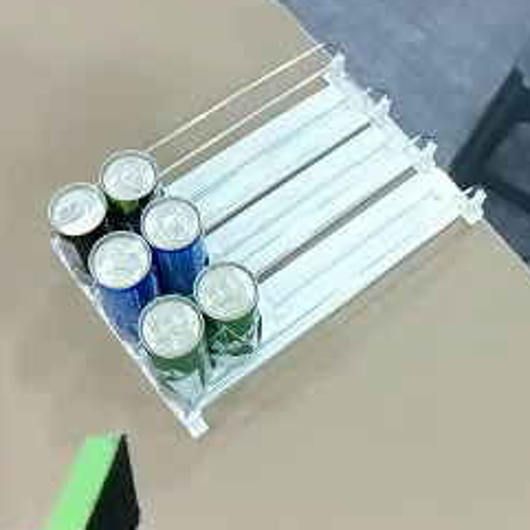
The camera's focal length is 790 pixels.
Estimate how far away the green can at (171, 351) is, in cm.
61.9
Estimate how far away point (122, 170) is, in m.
0.685
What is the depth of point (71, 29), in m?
0.907
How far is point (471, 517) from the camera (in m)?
0.694
